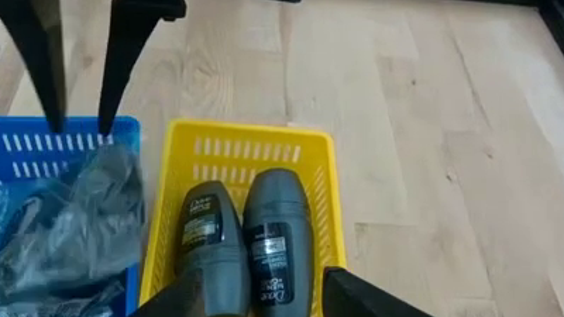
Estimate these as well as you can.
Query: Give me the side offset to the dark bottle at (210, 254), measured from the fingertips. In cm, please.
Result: For the dark bottle at (210, 254): 1.6 centimeters left.
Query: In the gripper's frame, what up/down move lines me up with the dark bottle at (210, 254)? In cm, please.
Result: Move the gripper 6.5 centimeters down.
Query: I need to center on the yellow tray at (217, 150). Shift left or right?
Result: Looks like left.
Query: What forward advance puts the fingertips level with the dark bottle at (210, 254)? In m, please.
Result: Around 0.150 meters forward.
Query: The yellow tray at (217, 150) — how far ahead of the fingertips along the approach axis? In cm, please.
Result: Around 22.1 centimeters forward.
